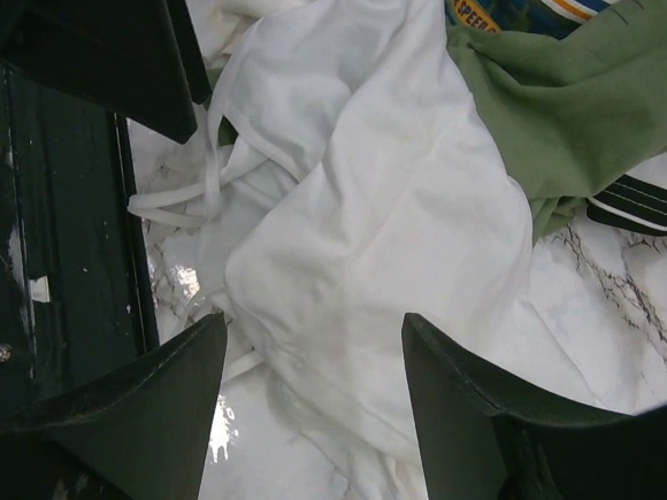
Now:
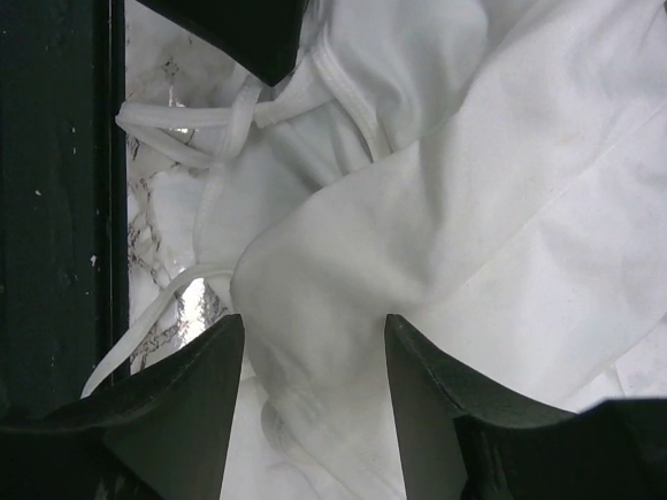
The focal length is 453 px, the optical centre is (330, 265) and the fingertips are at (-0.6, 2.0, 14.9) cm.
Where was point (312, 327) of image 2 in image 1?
[281, 291]
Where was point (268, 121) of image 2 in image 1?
[227, 180]
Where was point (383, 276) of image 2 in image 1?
[319, 245]
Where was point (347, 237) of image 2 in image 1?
[292, 228]
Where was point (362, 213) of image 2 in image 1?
[298, 212]
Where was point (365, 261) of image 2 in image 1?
[306, 240]
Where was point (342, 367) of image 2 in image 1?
[308, 315]
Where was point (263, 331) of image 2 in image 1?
[250, 307]
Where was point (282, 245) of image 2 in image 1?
[251, 243]
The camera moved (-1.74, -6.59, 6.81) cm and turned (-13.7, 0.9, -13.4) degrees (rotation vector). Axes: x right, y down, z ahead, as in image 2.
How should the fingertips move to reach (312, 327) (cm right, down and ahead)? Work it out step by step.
In image 1: (281, 291)
Lens distortion: small
With the camera's turn undone = (281, 291) rotated by (13.7, -0.9, 13.4) degrees = (281, 169)
Disparity in y = 169 - 327 = -158 px
Pixels from centre = 169 - 265 = -96 px
Depth = (focal length · move down - pixels from centre · move ahead) / disparity = (453 · (-6.59) - (-96) · 6.81) / (-158) = (-2985.27 - (-653.76)) / (-158) = -2331.51 / (-158) = 14.8 cm
Right of the camera = (x - centre x) · depth / focal length = (312 - 330) · 14.8 / 453 = -0.6 cm
Down from the camera = (y - centre y) · depth / focal length = (327 - 265) · 14.8 / 453 = 2.0 cm
From the fingertips = (right, down, depth) - fingertips = (-0.6, 2.0, 14.8) - (-0.6, 2.0, 14.9) = (0.0, 0.0, -0.1) cm
Between the fingers? yes
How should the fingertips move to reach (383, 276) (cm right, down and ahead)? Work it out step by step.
In image 1: (319, 245)
Lens distortion: small
With the camera's turn undone = (319, 245) rotated by (13.7, -0.9, 13.4) degrees = (329, 131)
Disparity in y = 131 - 276 = -145 px
Pixels from centre = 131 - 265 = -134 px
Depth = (focal length · move down - pixels from centre · move ahead) / disparity = (453 · (-6.59) - (-134) · 6.81) / (-145) = (-2985.27 - (-912.54)) / (-145) = -2072.73 / (-145) = 14.3 cm
Right of the camera = (x - centre x) · depth / focal length = (383 - 330) · 14.3 / 453 = 1.7 cm
Down from the camera = (y - centre y) · depth / focal length = (276 - 265) · 14.3 / 453 = 0.3 cm
From the fingertips = (right, down, depth) - fingertips = (1.7, 0.3, 14.3) - (-0.6, 2.0, 14.9) = (2.3, -1.7, -0.6) cm
Between the fingers? maybe
